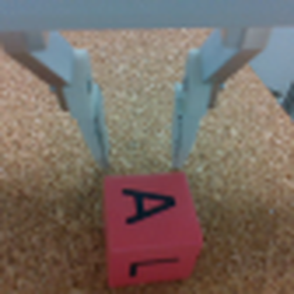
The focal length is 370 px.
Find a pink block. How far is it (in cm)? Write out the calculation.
Pixel: (152, 232)
Edge pixels: (106, 231), (196, 226)
Apparent size = sqrt((196 - 106)^2 + (231 - 226)^2) = 90 px
Real size ≈ 3.5 cm
Distance from the camera = focal length * real size / apparent size = 370 * 3.5 / 90 = 14.4 cm
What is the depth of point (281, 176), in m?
0.212
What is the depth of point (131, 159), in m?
0.208
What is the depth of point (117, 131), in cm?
22.2
